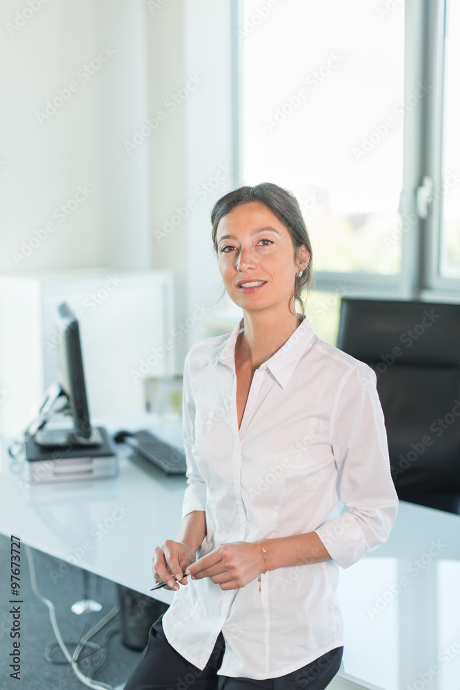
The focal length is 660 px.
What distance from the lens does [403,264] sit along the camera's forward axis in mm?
3025

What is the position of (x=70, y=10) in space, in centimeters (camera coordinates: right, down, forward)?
(-85, -179, 352)

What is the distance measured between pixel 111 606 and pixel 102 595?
10 cm

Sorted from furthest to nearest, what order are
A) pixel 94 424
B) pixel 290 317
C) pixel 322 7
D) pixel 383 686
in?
pixel 322 7 > pixel 94 424 > pixel 290 317 > pixel 383 686

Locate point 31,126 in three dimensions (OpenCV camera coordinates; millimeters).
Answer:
(-1032, -1134, 3412)

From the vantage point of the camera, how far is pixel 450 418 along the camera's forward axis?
6.33 ft

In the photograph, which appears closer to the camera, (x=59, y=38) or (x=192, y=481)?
(x=192, y=481)

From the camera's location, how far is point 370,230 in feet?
10.5

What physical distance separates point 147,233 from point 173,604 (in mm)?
2831

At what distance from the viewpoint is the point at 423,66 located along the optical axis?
9.46ft

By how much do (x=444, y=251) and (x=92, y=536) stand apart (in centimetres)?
214

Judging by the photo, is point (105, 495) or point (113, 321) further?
point (113, 321)

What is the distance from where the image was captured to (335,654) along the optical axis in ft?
3.74

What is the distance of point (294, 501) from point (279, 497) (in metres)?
0.03

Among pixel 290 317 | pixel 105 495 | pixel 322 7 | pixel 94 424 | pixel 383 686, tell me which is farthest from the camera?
pixel 322 7

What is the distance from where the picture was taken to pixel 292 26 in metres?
3.43

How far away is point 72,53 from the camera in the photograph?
3.55 m

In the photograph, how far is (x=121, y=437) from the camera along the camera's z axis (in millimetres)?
2121

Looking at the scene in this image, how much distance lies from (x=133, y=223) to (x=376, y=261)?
1.45 meters

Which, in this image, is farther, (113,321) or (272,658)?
(113,321)

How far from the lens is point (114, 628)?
229 cm

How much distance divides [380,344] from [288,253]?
2.76 ft

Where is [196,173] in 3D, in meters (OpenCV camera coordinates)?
(-0.18, -0.94, 3.60)
